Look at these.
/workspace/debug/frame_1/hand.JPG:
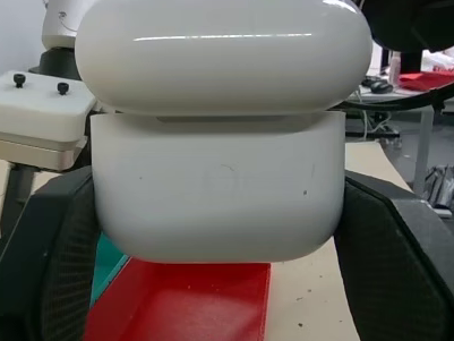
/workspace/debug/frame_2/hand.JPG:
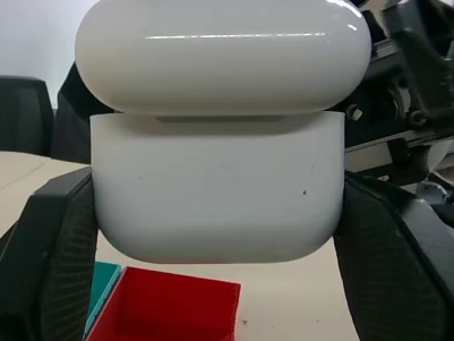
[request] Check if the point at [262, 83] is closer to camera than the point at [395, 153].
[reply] yes
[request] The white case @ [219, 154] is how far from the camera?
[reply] 0.084 meters
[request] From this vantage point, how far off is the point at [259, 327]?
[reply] 0.310 meters
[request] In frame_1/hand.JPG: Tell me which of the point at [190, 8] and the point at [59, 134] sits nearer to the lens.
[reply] the point at [190, 8]
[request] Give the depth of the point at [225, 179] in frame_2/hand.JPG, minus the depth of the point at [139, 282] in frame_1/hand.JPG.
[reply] -0.180 meters
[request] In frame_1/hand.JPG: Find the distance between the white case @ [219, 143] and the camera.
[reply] 0.083 meters
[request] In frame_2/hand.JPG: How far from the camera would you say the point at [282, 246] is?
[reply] 0.086 meters
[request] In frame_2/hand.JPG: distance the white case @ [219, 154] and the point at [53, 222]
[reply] 0.032 meters
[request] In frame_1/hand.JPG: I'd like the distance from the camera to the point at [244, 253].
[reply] 0.088 meters
